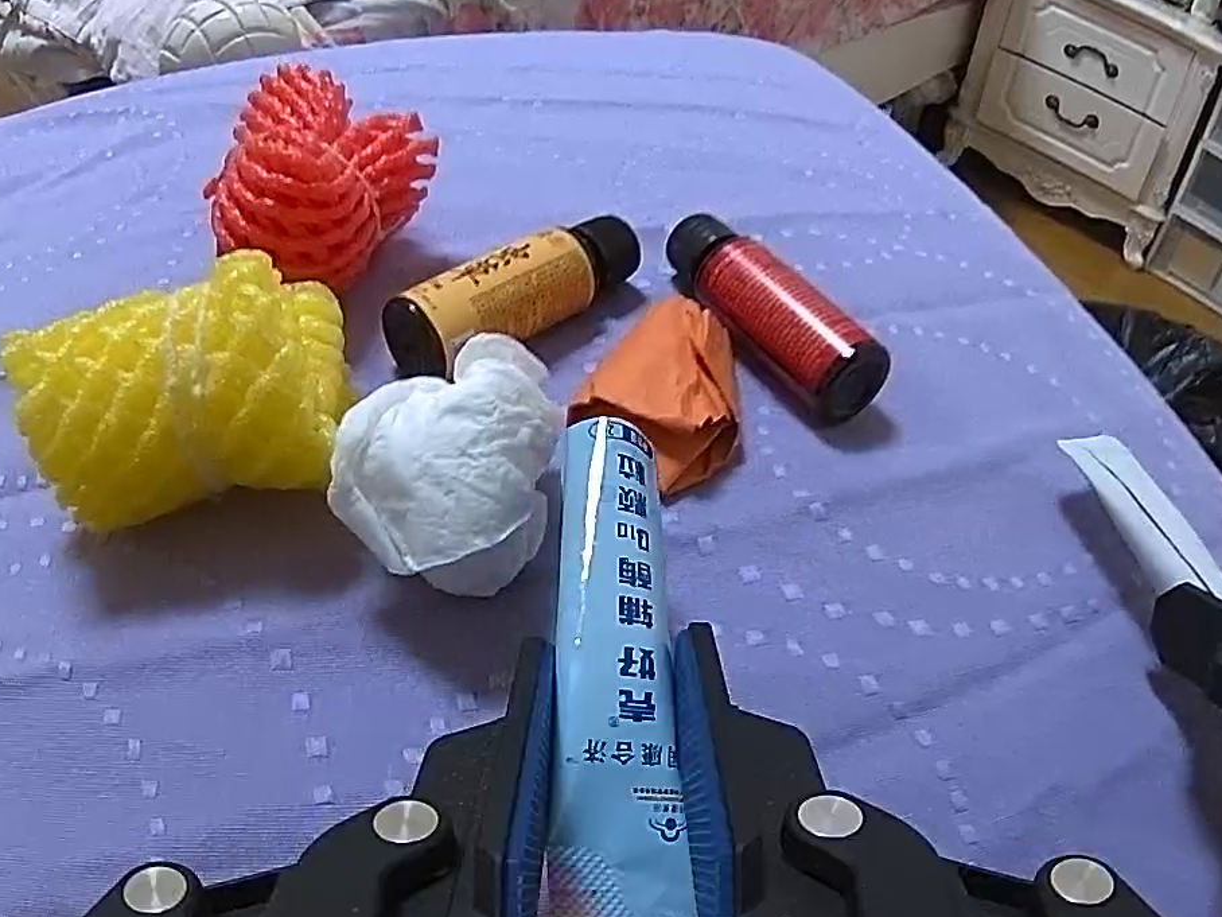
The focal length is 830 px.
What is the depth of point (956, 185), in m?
0.298
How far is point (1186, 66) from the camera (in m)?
1.230
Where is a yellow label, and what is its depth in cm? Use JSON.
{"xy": [501, 295], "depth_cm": 19.3}
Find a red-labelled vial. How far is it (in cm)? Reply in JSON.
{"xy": [777, 327], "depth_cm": 19.8}
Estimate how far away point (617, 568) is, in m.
0.124
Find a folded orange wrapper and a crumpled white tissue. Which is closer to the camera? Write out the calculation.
Folded orange wrapper: pixel (672, 393), depth ≈ 17.9 cm
Crumpled white tissue: pixel (456, 481), depth ≈ 13.5 cm
Comparison: 13.5 < 17.9
Answer: crumpled white tissue
